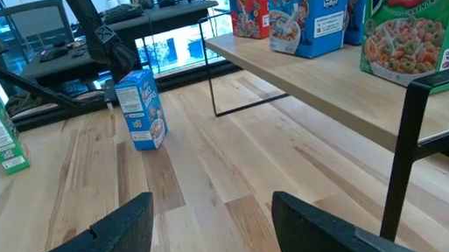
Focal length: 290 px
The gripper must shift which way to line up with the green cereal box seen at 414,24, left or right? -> Right.
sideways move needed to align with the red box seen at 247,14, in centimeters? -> 7.2 cm to the right.
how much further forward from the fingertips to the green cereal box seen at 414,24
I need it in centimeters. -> 10.5 cm.
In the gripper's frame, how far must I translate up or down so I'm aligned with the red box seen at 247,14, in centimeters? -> 10.2 cm up.
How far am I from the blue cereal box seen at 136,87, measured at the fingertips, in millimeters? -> 367 mm.
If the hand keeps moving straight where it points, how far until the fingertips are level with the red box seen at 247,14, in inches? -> 14.2 in.
